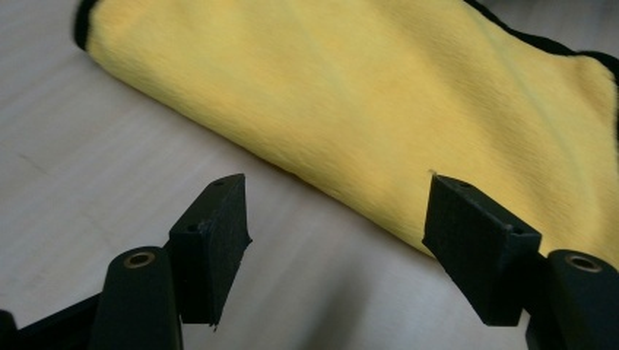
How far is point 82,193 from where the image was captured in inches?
5.53

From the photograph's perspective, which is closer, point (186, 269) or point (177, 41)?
point (186, 269)

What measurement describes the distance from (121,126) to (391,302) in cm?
15.4

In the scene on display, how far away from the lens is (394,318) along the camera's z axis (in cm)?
12.7

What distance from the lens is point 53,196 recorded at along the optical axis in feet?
0.455

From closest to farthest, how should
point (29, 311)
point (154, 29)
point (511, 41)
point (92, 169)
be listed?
point (29, 311), point (92, 169), point (154, 29), point (511, 41)

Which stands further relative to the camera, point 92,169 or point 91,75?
point 91,75

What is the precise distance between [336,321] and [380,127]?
3.71 inches

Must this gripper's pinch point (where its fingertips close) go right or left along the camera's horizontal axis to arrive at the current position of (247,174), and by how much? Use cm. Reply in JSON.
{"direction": "left", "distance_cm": 4.0}

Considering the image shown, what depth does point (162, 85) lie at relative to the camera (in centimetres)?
16.1

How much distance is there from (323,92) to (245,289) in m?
0.104

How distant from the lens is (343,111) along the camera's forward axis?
0.536ft

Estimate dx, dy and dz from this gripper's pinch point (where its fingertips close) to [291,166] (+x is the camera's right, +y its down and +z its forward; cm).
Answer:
(-1.9, -1.0, 3.6)

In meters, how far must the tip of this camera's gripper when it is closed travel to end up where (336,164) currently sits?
0.032

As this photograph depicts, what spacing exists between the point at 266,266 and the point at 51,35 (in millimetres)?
191

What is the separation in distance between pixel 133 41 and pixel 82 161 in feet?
0.221

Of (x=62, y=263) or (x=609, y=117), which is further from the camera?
(x=609, y=117)

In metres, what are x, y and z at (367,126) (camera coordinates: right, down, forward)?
(0.030, -0.025, 0.161)

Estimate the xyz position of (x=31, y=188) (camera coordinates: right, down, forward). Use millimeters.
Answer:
(-123, 6, 139)

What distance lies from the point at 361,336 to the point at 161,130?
0.134 m

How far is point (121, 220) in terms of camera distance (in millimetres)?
136

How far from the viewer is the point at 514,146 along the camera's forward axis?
0.163 m

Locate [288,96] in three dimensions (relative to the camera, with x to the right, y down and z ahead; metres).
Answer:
(-0.010, -0.040, 0.163)

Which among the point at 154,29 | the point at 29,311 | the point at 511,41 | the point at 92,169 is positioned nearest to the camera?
the point at 29,311

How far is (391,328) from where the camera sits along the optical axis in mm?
125

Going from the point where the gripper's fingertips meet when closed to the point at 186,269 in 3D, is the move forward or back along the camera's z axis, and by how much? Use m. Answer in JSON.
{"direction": "back", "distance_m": 0.046}

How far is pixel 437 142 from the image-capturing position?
0.163m
